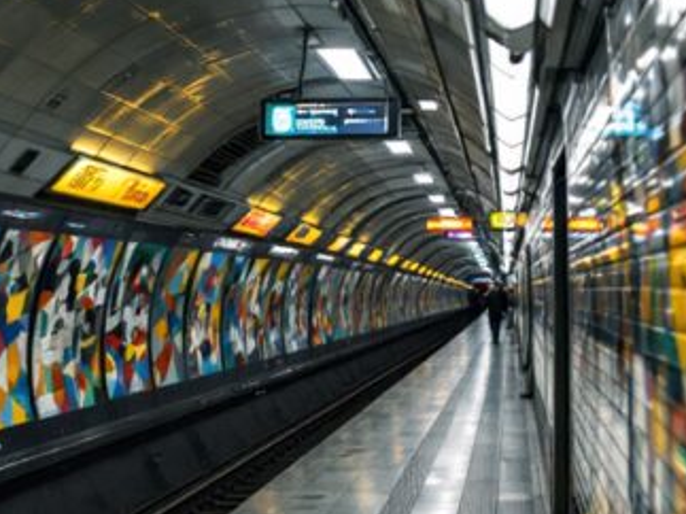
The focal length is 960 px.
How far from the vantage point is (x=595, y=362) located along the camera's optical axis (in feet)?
16.3

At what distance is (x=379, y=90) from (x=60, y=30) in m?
5.57

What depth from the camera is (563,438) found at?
752cm

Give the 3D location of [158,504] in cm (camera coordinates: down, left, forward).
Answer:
(283, 209, 1088)

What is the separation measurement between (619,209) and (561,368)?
4.01m

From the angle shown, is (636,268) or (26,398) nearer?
(636,268)

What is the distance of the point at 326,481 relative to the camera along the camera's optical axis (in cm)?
1120

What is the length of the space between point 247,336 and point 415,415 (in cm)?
376

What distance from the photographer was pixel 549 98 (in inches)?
293

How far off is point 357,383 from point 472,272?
36608 mm

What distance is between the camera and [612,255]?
4.11 m

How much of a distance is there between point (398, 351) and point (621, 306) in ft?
120

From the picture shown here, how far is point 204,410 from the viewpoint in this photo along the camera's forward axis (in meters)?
16.0

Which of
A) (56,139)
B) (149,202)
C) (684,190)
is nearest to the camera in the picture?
(684,190)

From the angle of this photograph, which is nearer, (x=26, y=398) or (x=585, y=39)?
(x=585, y=39)

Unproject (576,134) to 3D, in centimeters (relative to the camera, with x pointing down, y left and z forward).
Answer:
(-77, -149, 611)

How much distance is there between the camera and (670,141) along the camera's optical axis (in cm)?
262

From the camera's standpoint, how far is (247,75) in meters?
11.2

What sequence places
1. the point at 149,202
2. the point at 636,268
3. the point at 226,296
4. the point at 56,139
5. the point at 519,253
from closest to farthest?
1. the point at 636,268
2. the point at 56,139
3. the point at 149,202
4. the point at 226,296
5. the point at 519,253

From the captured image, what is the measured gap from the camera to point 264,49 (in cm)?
1064

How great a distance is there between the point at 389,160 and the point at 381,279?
56.0ft

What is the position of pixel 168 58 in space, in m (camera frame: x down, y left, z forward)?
(-1.92, 1.68, 9.84)
